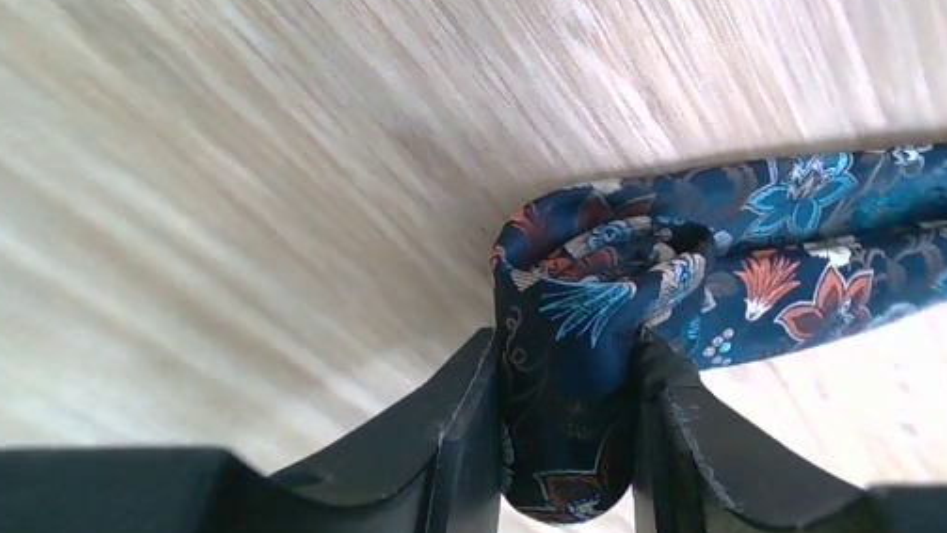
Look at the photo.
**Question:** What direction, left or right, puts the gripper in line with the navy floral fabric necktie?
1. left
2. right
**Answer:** 2

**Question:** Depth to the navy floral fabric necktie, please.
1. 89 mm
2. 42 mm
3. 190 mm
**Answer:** 3

